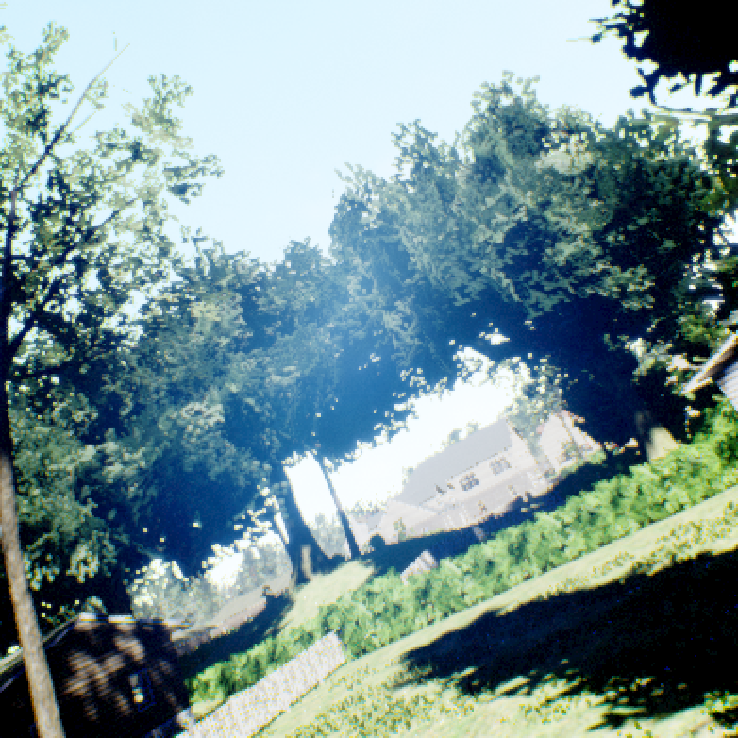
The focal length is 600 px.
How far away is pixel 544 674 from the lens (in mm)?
12721

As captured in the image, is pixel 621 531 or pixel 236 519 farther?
pixel 236 519

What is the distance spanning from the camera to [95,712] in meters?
27.3

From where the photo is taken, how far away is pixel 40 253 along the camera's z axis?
1931cm

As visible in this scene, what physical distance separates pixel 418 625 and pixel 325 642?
13.2ft

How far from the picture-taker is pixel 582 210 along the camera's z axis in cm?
2948

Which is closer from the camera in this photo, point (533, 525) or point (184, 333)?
point (533, 525)

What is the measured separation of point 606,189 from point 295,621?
35.3 metres

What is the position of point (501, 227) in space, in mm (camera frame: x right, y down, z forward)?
(6307, -6917, 28479)

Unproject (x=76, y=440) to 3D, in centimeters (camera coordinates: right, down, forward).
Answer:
(-1974, 458, 4103)

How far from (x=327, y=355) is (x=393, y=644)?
22391 millimetres

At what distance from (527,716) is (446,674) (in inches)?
248

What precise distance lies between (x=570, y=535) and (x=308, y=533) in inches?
1361

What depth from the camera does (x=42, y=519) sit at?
3415 centimetres

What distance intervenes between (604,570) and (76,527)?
94.6 feet

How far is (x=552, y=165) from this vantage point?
34865 millimetres

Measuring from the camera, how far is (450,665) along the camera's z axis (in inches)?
675

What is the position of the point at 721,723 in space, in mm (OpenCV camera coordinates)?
(4088, 4044, 7707)

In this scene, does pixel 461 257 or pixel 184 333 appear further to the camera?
pixel 184 333

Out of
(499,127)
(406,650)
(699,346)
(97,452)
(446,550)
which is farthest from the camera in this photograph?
(699,346)

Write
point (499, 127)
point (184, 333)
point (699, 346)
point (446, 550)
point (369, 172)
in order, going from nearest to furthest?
point (369, 172) < point (499, 127) < point (446, 550) < point (184, 333) < point (699, 346)

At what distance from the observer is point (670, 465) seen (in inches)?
886

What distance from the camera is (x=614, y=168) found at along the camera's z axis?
33223 mm
